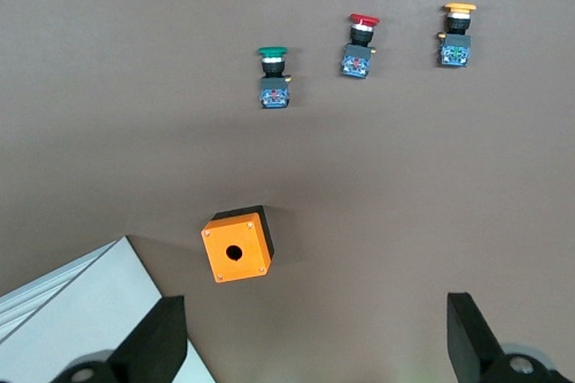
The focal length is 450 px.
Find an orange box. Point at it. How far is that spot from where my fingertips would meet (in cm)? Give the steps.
Where the fingertips would meet: at (316, 302), depth ≈ 16.4 cm
Orange box: at (240, 248), depth ≈ 58.4 cm
Forward = object depth − fingertip depth = 58.4 − 16.4 = 42.0 cm
Right of the fingertips ≈ -12.8 cm
Down from the fingertips ≈ 8.2 cm
Total distance = √(forward² + right² + down²) = √(42.0² + (-12.8)² + 8.2²) = 44.7 cm
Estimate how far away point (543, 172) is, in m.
0.619
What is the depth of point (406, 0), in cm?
57.0
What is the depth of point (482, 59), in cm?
58.5
